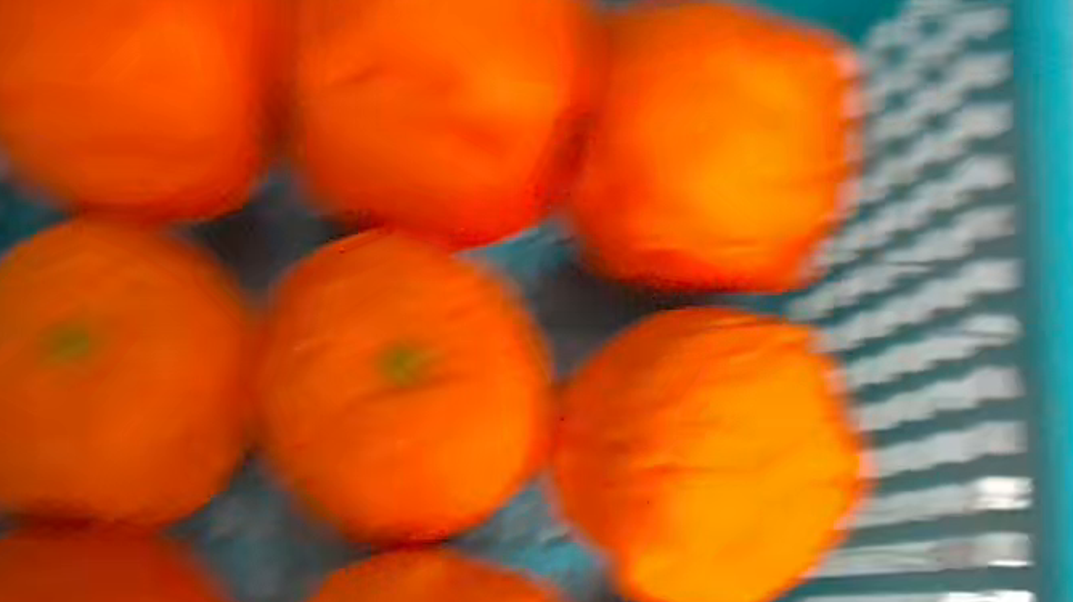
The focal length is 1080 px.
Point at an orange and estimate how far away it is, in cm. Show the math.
Position in the image: (402, 363)
Edge pixels: (406, 235), (406, 543)
Size in the image = 543 − 235 = 308 px
Real size ≈ 6.2 cm
Distance from the camera = focal length × real size ÷ size in the image = 1080 × 6.2 ÷ 308 = 21.7 cm
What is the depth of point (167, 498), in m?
0.22
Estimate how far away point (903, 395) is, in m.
0.25
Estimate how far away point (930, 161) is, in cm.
24.6
